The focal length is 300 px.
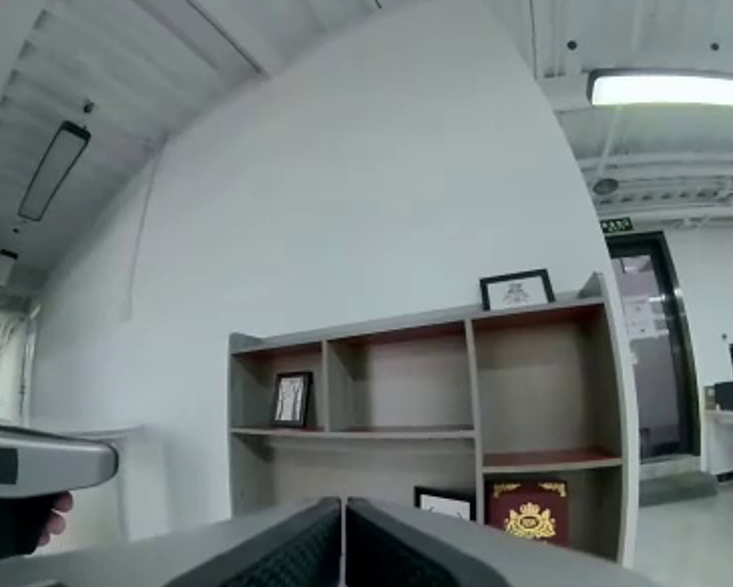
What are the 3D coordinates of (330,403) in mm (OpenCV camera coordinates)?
(-77, 232, 611)

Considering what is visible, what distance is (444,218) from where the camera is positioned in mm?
775

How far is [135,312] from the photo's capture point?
1313mm

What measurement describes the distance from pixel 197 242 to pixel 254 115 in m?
0.675

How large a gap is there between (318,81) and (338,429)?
1365mm

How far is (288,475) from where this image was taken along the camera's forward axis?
0.718 metres

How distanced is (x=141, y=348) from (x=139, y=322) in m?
0.145

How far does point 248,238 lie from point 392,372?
730 mm

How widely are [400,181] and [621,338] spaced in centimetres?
67.2

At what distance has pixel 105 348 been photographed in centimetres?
139.6

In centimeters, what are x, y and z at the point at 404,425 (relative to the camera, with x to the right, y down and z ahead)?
(9.1, 29.9, 64.7)

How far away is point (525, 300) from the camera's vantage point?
2.016ft

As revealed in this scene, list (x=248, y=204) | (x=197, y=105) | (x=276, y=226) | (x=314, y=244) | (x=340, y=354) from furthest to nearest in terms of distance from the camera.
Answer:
1. (x=197, y=105)
2. (x=248, y=204)
3. (x=276, y=226)
4. (x=314, y=244)
5. (x=340, y=354)

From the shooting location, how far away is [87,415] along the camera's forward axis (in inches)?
53.07

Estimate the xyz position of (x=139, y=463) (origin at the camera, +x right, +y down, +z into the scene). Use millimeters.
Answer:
(-1031, 726, 1011)

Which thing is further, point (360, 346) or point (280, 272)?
point (280, 272)

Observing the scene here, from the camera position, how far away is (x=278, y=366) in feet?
2.754

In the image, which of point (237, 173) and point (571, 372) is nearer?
point (571, 372)

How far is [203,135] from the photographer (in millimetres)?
1536

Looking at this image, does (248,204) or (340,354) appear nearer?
(340,354)

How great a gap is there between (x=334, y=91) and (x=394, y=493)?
1390 millimetres

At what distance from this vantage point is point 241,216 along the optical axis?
1125 millimetres

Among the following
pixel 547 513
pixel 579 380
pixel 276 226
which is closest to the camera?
pixel 547 513
